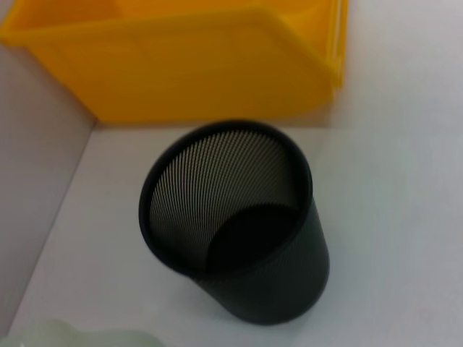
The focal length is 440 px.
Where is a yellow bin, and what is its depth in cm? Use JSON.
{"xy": [195, 41], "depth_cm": 29.6}
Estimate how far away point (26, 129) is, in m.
0.330
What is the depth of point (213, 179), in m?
0.285
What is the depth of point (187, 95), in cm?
35.1
